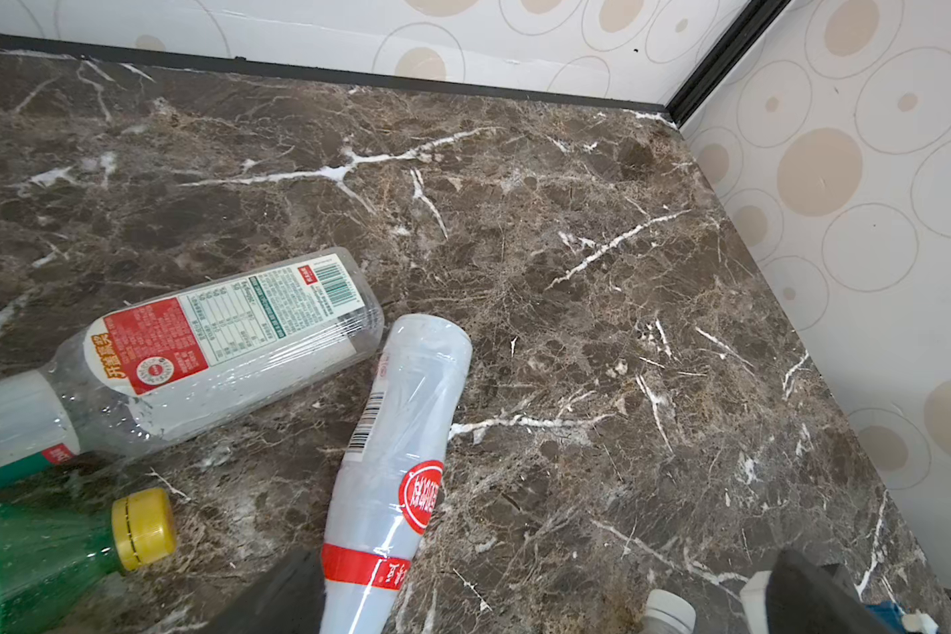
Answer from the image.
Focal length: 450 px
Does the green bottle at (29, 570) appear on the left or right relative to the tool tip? Left.
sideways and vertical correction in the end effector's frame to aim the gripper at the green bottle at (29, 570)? 0.198 meters left, then 0.070 meters down.
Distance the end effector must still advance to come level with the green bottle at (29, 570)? 0.051 meters.
